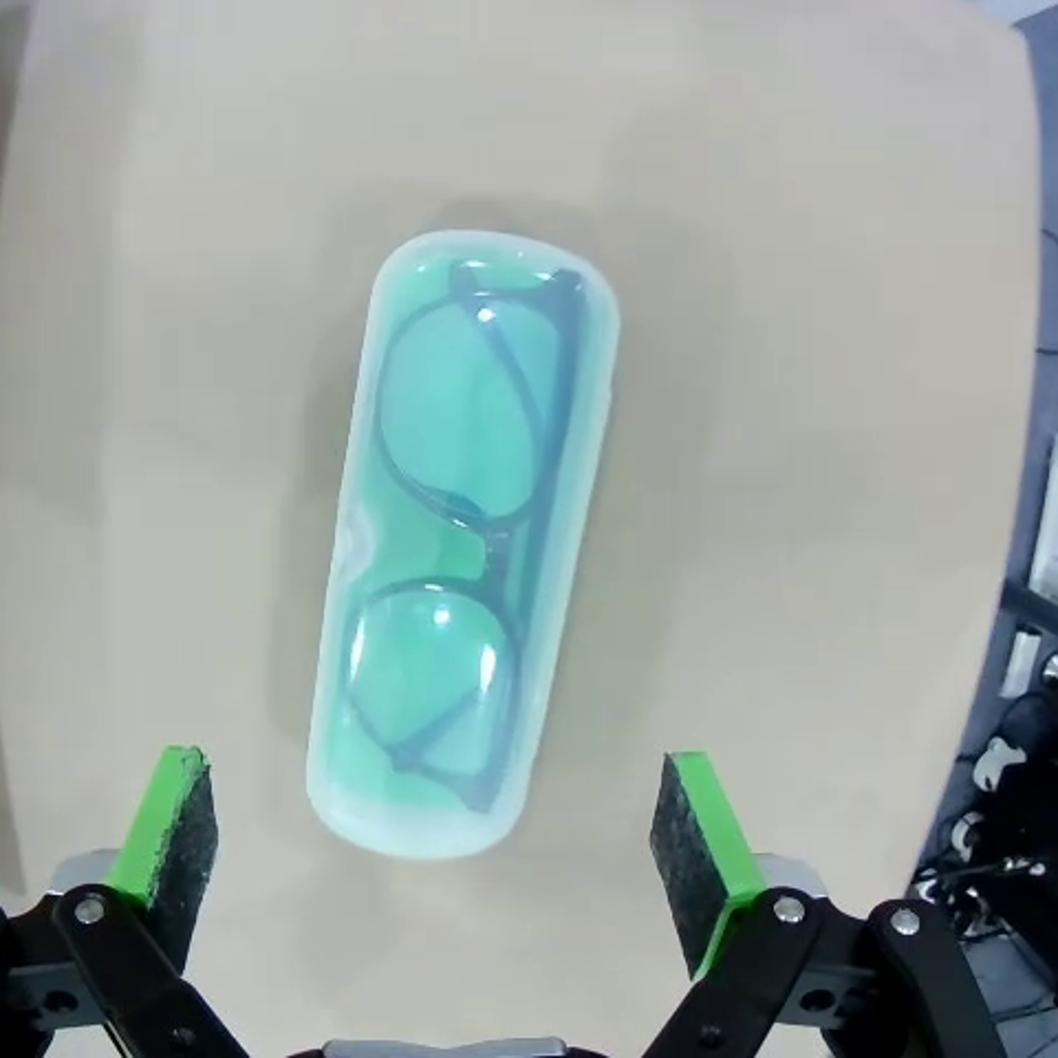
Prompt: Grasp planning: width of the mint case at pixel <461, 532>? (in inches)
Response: Close to 2.8 inches.

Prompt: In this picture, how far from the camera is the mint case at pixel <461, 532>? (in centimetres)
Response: About 22.1 centimetres from the camera.

